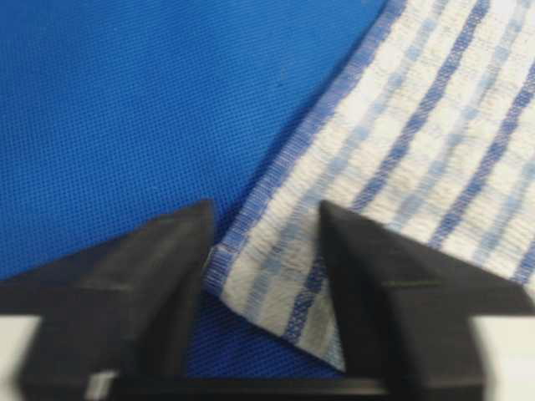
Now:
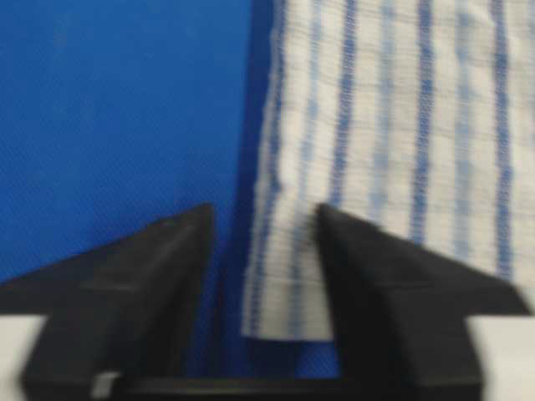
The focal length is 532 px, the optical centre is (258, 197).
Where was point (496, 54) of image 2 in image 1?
out of view
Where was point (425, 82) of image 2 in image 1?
out of view
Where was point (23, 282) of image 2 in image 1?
on the gripper
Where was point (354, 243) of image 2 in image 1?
on the gripper
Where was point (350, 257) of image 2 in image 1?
on the gripper
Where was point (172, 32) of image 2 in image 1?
out of view
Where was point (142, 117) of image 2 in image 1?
out of view
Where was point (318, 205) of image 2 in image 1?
moved
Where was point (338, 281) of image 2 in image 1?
on the gripper
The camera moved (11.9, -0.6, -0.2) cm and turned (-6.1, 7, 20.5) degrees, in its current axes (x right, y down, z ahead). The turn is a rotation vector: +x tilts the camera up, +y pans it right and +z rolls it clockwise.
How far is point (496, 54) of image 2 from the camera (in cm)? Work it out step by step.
Same point in image 1: out of view, so can't triangulate
Estimated depth: about 18.5 cm
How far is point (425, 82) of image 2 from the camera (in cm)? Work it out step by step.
Same point in image 1: out of view, so can't triangulate
Estimated depth: about 18.2 cm
